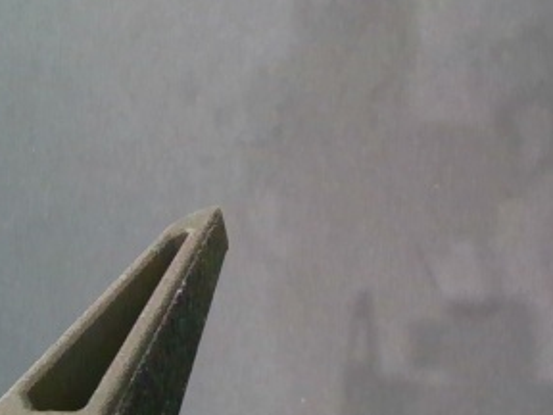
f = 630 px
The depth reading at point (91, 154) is 36.5 cm.
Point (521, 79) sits 30.2 cm from the camera.
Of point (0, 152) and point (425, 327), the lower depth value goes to point (425, 327).
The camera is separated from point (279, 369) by 32.3 cm.
